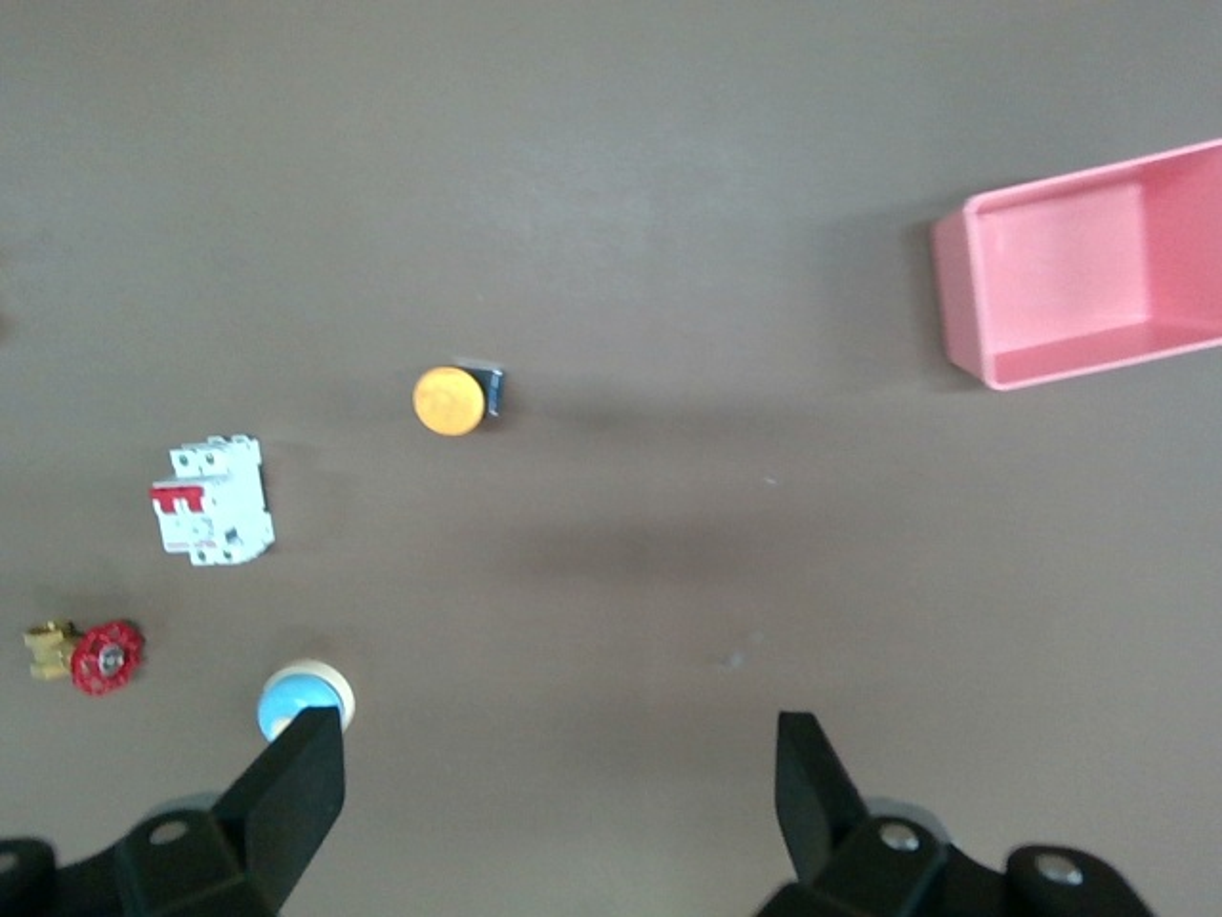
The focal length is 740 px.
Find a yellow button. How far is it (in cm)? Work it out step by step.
Location: (447, 400)
Endpoints: (413, 401), (484, 401)
Size in the image = 484 - 413 = 71 px
Actual size ≈ 4.1 cm
Distance = focal length * actual size / size in the image = 740 * 4.1 / 71 = 42.7 cm
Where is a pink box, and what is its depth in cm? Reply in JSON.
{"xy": [1083, 272], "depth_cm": 47.0}
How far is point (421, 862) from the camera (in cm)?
58.3
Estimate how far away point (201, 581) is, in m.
0.535
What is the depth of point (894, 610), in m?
0.525
